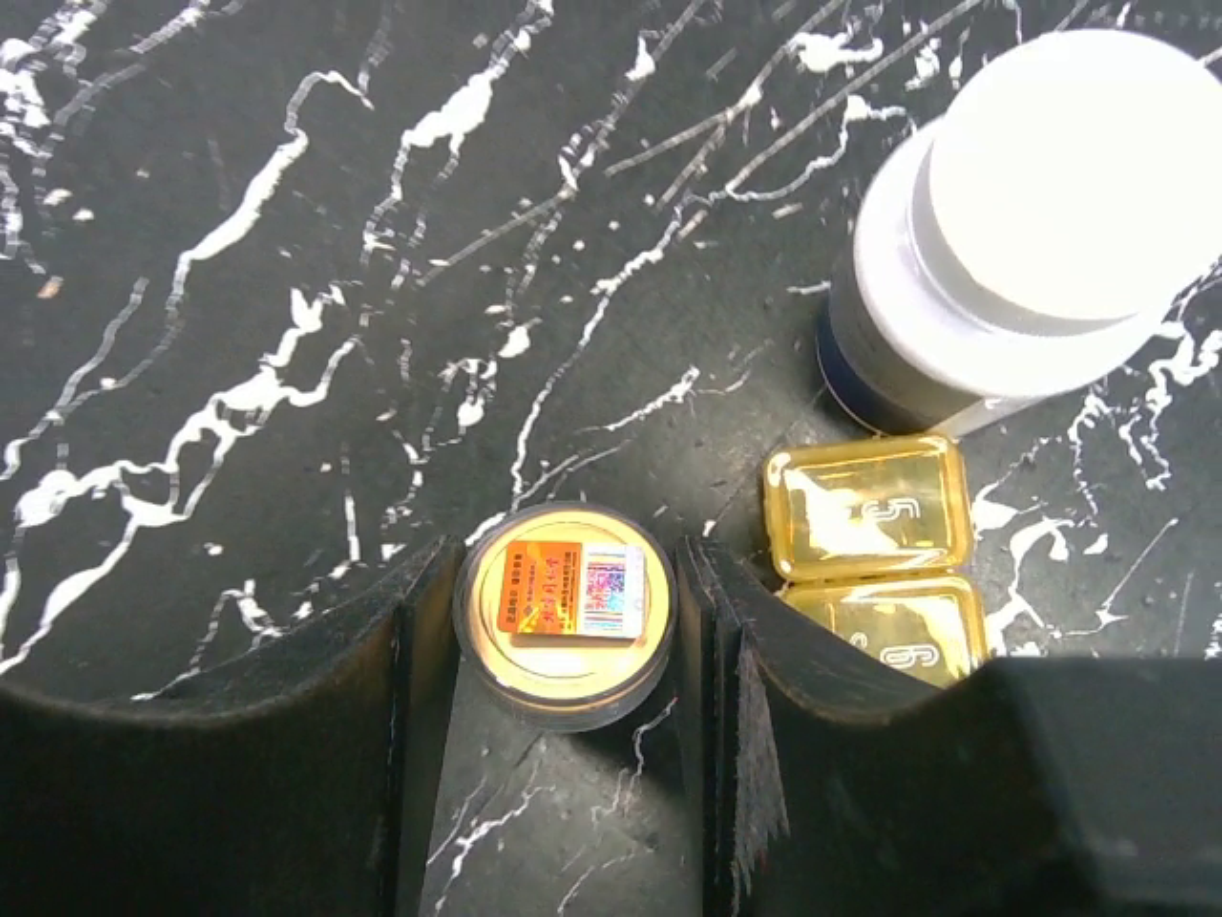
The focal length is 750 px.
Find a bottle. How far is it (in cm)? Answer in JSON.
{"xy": [1033, 230], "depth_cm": 9.8}
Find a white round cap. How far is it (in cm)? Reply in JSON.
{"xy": [1075, 157], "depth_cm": 9.7}
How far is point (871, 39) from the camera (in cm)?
19.1
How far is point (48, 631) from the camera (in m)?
0.21
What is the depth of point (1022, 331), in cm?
10.6
